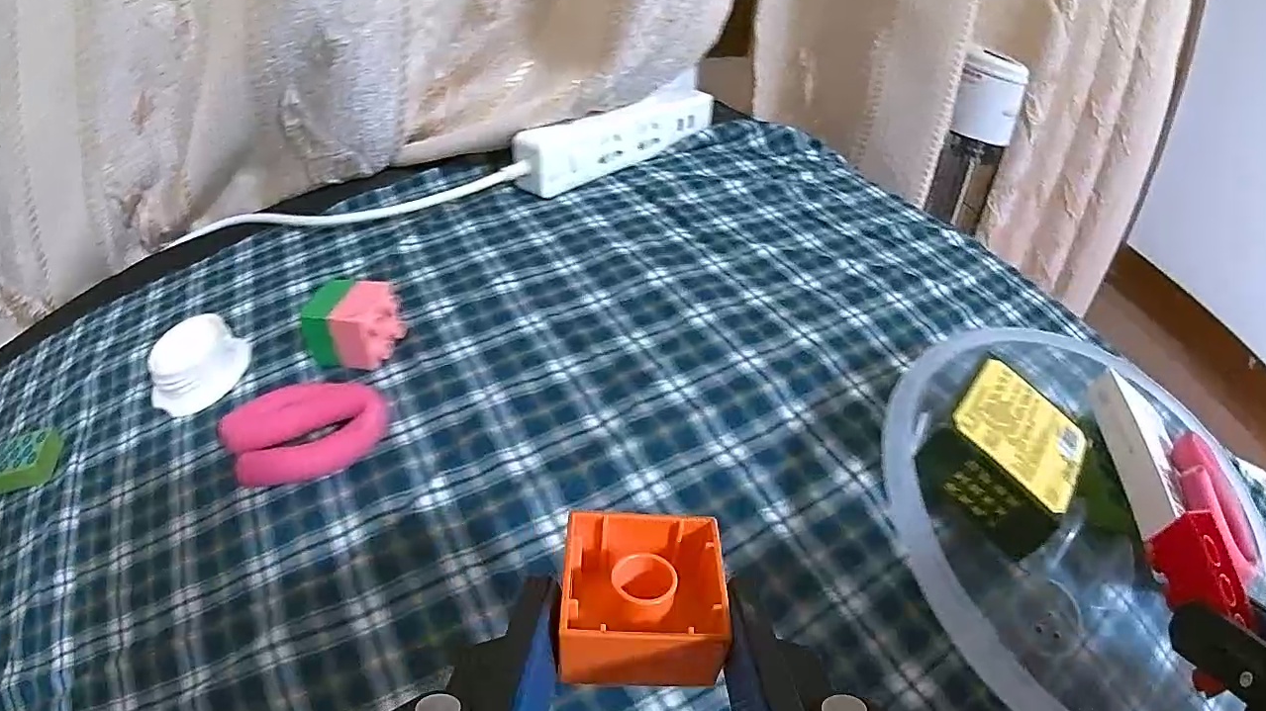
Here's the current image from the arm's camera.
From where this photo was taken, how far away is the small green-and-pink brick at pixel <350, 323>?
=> 0.258 metres
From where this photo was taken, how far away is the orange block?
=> 0.108 metres
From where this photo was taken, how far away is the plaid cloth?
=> 0.298 metres
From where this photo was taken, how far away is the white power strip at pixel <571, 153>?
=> 0.391 metres
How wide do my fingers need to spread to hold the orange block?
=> 0.031 metres
